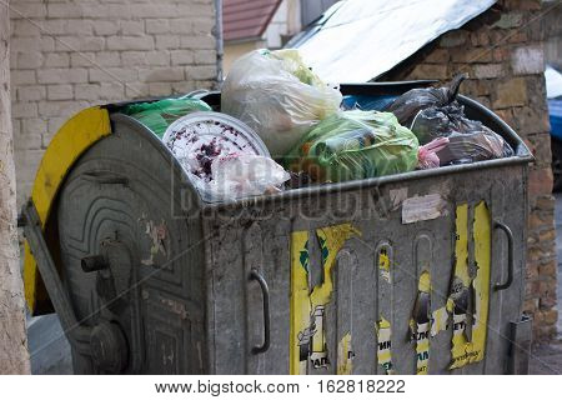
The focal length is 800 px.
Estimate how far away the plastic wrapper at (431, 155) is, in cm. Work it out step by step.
Endpoints: (434, 139), (434, 167)
Real size ≈ 11.9 cm
Apparent size = 167 − 139 = 28 px
Depth = focal length × real size / apparent size = 800 × 11.9 / 28 = 340.0 cm
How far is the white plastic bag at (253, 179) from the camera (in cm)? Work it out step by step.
Endpoints: (205, 188), (289, 175)
Real size ≈ 30.0 cm
Apparent size = √((289 − 205)² + (188 − 175)²) = 85 px
Depth = focal length × real size / apparent size = 800 × 30.0 / 85 = 282.4 cm
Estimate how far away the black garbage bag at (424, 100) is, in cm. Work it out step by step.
Endpoints: (392, 113), (466, 74)
Real size ≈ 38.3 cm
Apparent size = √((466 − 392)² + (113 − 74)²) = 84 px
Depth = focal length × real size / apparent size = 800 × 38.3 / 84 = 364.8 cm
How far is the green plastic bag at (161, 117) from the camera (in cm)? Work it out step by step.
Endpoints: (126, 114), (206, 102)
Real size ≈ 31.1 cm
Apparent size = √((206 − 126)² + (114 − 102)²) = 81 px
Depth = focal length × real size / apparent size = 800 × 31.1 / 81 = 307.2 cm
